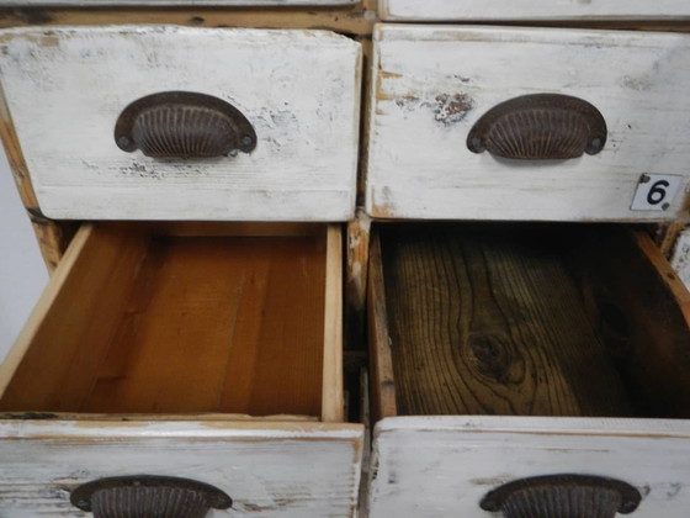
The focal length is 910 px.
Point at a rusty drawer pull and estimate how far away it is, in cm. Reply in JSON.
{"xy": [184, 126], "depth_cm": 58.9}
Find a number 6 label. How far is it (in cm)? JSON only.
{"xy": [656, 191], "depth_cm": 64.7}
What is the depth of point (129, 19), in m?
0.585
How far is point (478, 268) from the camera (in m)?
0.852
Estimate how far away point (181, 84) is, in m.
0.590
